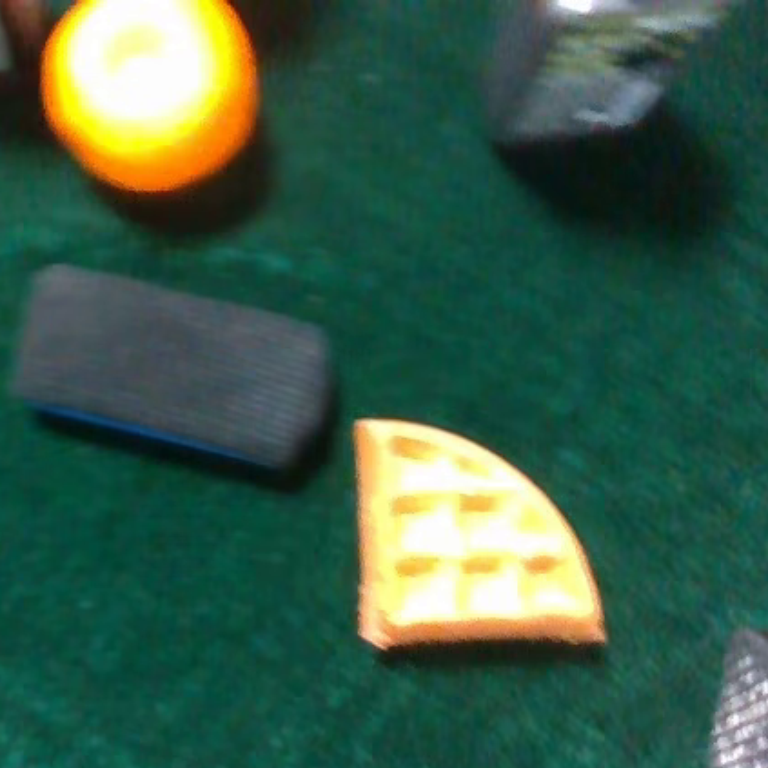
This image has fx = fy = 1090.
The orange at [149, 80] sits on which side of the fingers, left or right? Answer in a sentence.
It's left for the orange at [149, 80].
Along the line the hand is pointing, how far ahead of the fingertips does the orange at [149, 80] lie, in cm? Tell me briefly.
32.2 centimetres more.
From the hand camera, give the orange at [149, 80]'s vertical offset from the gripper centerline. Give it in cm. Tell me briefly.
Target offset 4.2 centimetres up.
